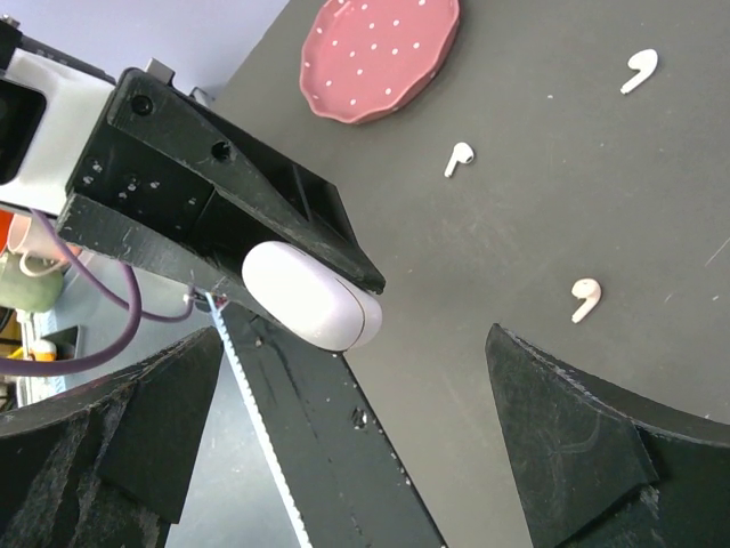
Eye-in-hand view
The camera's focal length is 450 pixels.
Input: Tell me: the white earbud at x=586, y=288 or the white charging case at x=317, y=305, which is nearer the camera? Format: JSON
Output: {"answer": "white charging case"}
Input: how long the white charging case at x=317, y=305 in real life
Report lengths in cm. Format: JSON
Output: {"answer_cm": 5.4}
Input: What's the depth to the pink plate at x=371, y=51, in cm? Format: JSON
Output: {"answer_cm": 48.0}
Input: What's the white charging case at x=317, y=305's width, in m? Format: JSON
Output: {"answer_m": 0.026}
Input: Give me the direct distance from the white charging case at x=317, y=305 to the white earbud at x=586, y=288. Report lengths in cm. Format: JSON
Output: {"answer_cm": 23.2}
